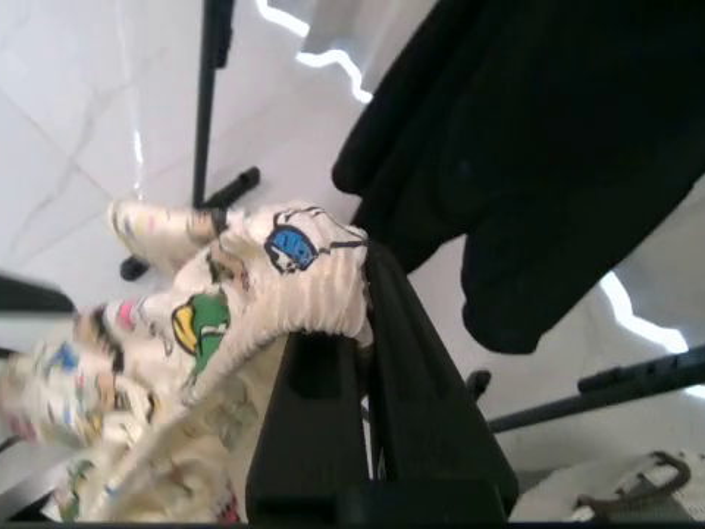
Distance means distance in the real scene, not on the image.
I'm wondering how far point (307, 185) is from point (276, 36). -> 50.8 cm
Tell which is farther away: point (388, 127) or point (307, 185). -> Point (307, 185)
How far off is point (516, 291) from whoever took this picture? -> 37.8 cm
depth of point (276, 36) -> 135.8 cm
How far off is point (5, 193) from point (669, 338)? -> 160.5 cm
